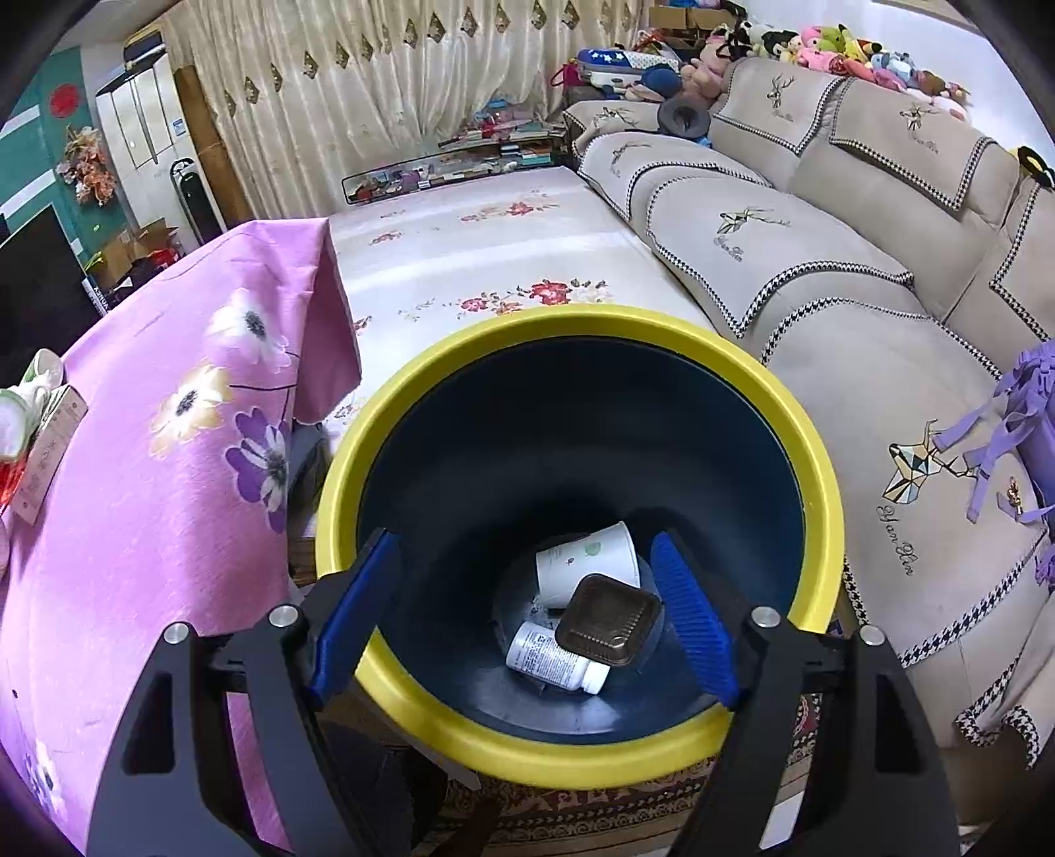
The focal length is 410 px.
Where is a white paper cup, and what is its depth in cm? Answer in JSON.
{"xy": [606, 552], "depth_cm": 32.4}
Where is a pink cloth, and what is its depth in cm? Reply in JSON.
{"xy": [188, 507], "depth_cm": 12.1}
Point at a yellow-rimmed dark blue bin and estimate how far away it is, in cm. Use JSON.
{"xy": [536, 426], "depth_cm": 26.6}
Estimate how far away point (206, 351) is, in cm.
18.2
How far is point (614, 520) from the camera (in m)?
0.332
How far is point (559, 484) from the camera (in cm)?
31.1
